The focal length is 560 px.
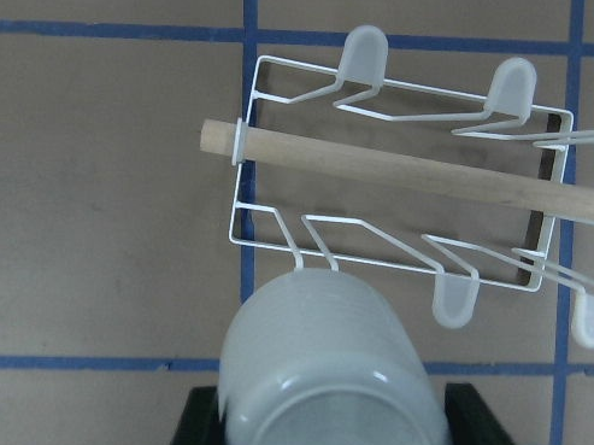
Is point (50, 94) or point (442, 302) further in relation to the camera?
point (50, 94)

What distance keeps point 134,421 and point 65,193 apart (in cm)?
17.6

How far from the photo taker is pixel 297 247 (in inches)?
16.04

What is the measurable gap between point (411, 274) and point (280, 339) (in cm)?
27.7

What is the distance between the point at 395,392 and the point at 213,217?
28.1cm

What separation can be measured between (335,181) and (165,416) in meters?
0.216

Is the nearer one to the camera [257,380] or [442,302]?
[257,380]

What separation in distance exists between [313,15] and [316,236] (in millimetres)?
157

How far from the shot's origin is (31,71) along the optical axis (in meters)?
0.385

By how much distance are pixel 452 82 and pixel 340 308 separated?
281 mm

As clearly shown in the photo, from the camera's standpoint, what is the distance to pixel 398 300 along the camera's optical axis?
42.0 cm

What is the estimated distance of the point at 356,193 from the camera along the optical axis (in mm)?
408

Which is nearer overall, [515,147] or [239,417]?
[239,417]

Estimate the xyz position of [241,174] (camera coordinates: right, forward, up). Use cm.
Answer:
(-4.0, 40.2, 3.5)

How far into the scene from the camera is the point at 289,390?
0.458ft

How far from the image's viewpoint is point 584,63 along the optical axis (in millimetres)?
405

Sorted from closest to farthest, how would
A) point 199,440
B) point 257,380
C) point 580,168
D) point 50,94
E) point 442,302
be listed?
point 199,440 → point 257,380 → point 442,302 → point 50,94 → point 580,168

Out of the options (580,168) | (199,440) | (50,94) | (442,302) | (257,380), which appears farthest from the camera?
(580,168)

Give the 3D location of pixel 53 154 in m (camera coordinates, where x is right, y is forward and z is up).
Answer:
(-0.172, 0.393, 0.048)

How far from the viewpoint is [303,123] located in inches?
15.76

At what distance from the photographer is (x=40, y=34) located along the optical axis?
0.382m

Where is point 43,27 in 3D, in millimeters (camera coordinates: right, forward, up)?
(-175, 382, 135)

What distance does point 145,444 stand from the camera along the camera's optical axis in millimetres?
421
